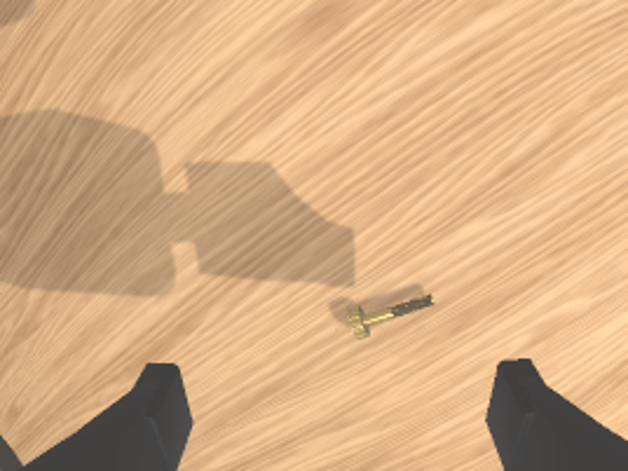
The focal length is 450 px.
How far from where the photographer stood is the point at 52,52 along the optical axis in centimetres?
14.8

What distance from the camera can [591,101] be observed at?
0.13 m

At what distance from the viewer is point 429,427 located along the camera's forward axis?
0.590 ft

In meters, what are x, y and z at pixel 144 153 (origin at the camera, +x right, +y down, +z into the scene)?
(-0.063, -0.031, 0.157)

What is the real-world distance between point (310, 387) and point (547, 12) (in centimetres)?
16.9

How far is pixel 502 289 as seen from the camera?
0.16m

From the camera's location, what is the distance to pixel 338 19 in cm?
13.5

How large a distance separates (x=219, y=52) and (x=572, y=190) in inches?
5.19

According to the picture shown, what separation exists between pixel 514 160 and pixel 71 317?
196 millimetres

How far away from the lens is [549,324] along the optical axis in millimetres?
158

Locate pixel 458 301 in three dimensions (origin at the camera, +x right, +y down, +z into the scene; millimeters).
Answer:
(53, 24, 160)

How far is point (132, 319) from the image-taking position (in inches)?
7.11

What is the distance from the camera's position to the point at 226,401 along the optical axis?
7.41 inches
